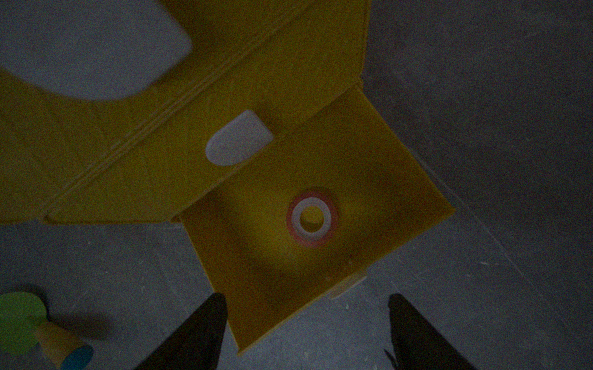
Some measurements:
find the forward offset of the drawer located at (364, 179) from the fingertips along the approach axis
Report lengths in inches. 5 inches.
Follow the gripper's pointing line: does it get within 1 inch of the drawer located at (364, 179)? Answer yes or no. No.
